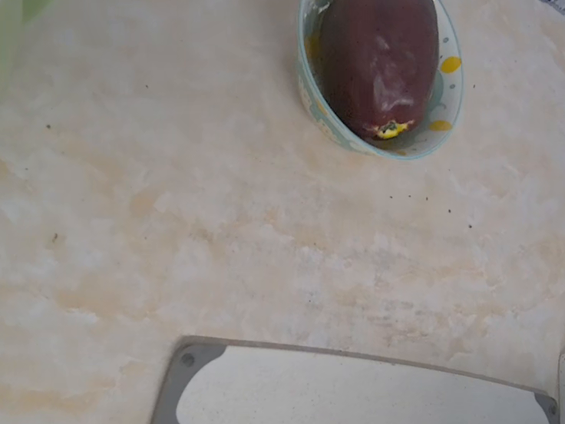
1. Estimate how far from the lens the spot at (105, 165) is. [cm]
Estimated at 29.0 cm.
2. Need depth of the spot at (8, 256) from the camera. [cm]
Roughly 25.6 cm.
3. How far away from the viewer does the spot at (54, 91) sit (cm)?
28.6 cm, roughly.
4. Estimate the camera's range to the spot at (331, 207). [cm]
Its depth is about 35.5 cm.
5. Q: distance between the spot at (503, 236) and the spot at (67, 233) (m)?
That's roughly 0.333 m.
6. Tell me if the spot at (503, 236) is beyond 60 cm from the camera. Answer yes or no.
No
